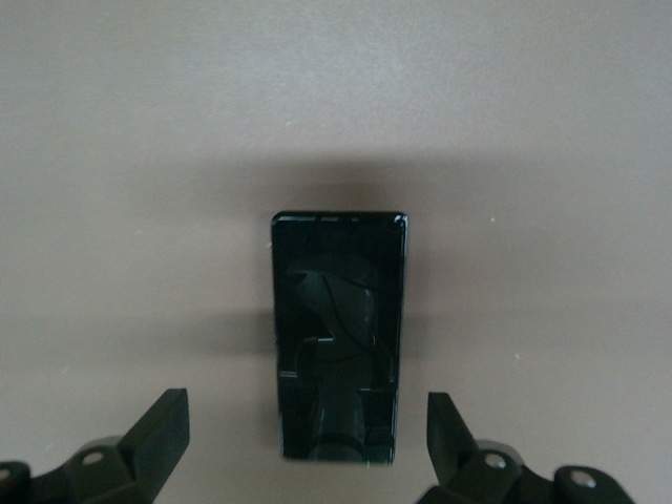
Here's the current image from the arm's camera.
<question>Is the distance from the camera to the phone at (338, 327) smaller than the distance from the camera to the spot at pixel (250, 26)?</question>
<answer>nope</answer>
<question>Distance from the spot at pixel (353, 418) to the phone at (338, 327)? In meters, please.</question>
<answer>approx. 0.060 meters</answer>
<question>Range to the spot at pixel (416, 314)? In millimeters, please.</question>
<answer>approx. 232 millimeters</answer>
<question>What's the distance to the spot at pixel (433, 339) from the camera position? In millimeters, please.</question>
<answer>approx. 237 millimeters</answer>
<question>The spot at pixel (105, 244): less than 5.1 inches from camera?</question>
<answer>nope</answer>
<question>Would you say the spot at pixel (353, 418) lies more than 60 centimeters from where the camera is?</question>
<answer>nope</answer>
